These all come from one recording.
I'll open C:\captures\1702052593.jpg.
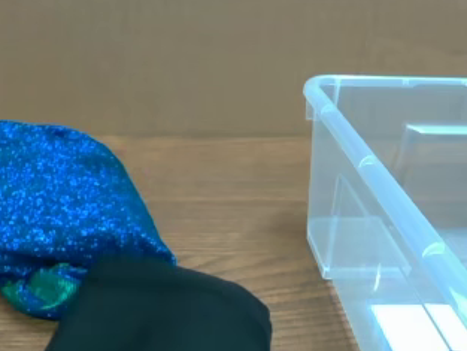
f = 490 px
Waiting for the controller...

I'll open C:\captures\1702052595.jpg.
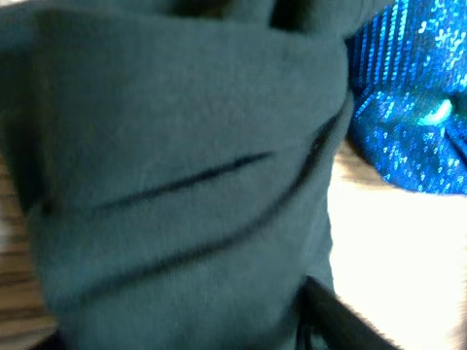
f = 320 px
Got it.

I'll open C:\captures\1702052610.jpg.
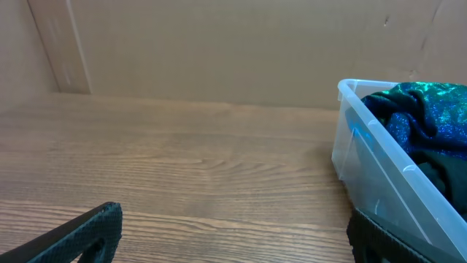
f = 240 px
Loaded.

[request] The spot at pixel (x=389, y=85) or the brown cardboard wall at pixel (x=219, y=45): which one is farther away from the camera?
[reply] The brown cardboard wall at pixel (x=219, y=45)
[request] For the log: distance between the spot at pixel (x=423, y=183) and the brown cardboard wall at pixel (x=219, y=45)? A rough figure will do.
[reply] Approximately 49 cm
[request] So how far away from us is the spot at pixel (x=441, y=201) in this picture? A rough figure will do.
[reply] Approximately 16 cm
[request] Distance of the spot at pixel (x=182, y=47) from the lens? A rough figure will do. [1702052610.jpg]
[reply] Approximately 57 cm
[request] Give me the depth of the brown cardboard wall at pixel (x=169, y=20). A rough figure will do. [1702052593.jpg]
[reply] Approximately 56 cm
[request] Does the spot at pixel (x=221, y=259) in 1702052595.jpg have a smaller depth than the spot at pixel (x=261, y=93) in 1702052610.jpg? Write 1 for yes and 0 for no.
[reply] 1
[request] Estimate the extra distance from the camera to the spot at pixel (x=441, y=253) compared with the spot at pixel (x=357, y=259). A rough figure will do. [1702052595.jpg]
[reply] Approximately 7 cm
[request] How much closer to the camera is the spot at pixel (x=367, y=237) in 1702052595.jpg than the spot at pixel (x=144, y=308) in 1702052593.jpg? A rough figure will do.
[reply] 9 cm
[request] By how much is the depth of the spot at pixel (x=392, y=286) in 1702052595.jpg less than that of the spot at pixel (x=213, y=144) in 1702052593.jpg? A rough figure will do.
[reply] 41 cm
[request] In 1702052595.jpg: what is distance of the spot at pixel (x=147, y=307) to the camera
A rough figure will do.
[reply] Approximately 6 cm
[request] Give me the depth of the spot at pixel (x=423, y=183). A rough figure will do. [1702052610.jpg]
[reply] Approximately 17 cm
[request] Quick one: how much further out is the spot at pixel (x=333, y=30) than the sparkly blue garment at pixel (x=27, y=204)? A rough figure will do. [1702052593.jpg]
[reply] Approximately 25 cm
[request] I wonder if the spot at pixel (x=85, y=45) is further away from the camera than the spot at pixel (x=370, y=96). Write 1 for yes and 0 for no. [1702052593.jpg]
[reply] 1
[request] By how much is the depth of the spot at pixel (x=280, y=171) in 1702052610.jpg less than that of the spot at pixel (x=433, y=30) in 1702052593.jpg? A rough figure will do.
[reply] 22 cm
